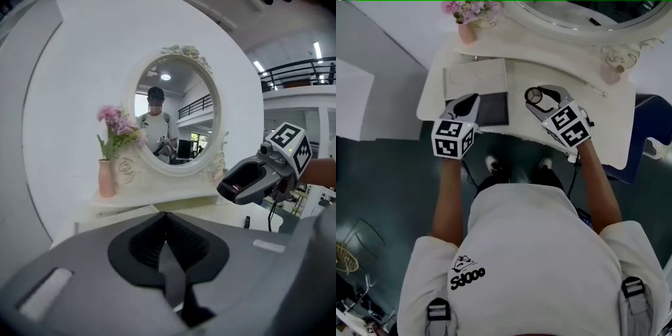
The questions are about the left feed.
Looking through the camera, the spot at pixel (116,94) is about 31.4 centimetres away.
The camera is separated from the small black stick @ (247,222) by 32.9 centimetres.
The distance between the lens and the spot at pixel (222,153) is 55.7 centimetres.
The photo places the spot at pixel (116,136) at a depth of 26.3 centimetres.
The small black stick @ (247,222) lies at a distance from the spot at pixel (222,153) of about 39.5 centimetres.
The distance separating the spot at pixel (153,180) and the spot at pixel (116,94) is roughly 40.8 centimetres.
